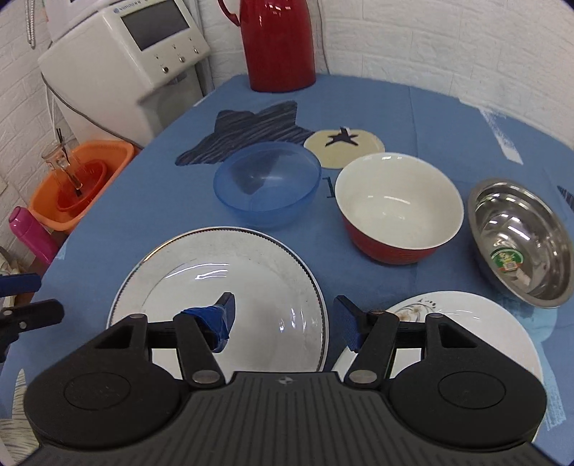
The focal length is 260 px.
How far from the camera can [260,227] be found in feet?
0.845

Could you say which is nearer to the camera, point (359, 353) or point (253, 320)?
point (359, 353)

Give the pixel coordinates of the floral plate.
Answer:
(466, 323)

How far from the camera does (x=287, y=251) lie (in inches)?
8.08

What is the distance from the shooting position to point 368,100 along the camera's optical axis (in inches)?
16.39

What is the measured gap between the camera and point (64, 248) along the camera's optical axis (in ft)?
0.904

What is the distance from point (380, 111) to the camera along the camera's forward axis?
1.279 ft

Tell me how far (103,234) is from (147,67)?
1.105 ft

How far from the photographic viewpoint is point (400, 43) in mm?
400

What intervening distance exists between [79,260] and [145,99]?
1.206 feet

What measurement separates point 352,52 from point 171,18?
40.5cm

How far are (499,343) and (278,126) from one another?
0.381m

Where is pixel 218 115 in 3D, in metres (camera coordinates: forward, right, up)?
(0.426, -0.119, 0.207)

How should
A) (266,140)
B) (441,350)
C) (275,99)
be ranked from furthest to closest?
(275,99), (266,140), (441,350)

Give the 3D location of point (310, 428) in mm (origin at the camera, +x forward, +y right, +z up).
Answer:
(41, 4, -37)

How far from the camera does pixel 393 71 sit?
1.496ft

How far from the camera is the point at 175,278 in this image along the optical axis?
0.724ft

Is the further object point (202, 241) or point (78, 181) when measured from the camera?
point (78, 181)

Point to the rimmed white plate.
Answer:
(230, 287)
